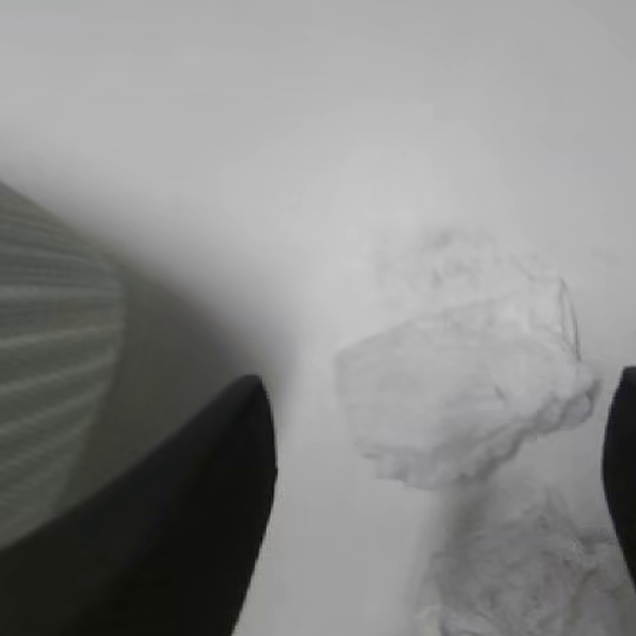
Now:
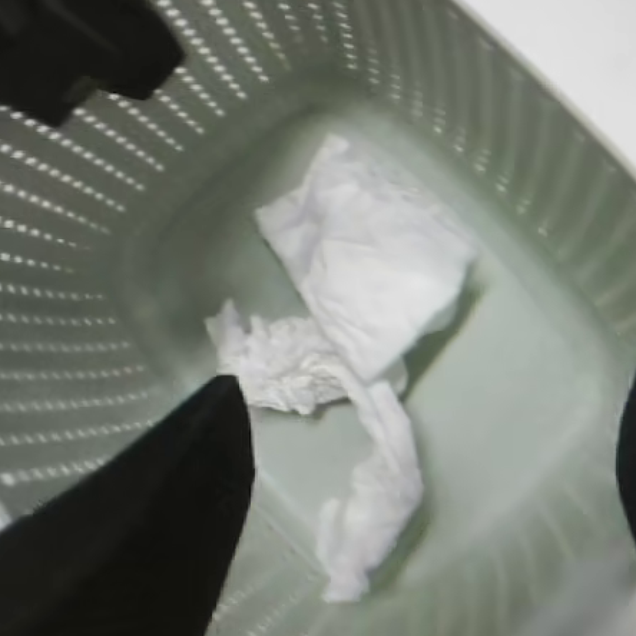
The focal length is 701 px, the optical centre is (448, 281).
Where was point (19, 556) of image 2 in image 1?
on the gripper
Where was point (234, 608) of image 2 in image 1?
out of view
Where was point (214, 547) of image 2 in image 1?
on the gripper
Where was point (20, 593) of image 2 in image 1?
on the gripper
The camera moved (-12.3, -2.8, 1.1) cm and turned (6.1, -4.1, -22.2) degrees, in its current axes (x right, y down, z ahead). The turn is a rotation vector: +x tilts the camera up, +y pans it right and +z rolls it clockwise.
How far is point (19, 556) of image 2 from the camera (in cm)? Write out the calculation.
In image 1: it moves with the camera, so can't triangulate
Depth by eye ≈ 7.0 cm
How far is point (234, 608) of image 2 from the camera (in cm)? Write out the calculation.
In image 1: out of view, so can't triangulate
Depth by eye ≈ 22.6 cm
